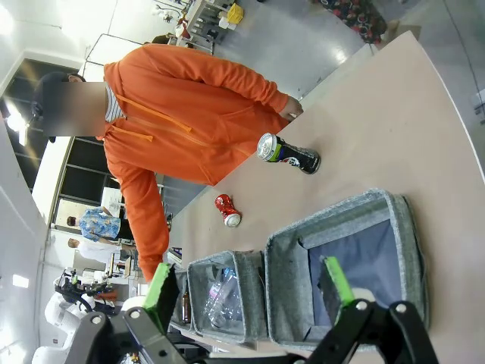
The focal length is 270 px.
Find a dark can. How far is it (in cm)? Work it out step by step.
Location: (288, 155)
Opposite edges: (257, 144), (320, 165)
Size in the image = √((320 − 257)² + (165 − 144)²) = 66 px
Actual size ≈ 14.3 cm
Depth = focal length × actual size / size in the image = 270 × 14.3 / 66 = 58.5 cm
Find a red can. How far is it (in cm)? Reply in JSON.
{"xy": [226, 210], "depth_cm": 84.2}
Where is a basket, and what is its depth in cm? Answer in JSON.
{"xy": [398, 227], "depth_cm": 30.2}
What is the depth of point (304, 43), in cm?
230.6
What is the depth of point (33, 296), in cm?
417.5
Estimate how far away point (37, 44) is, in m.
4.03
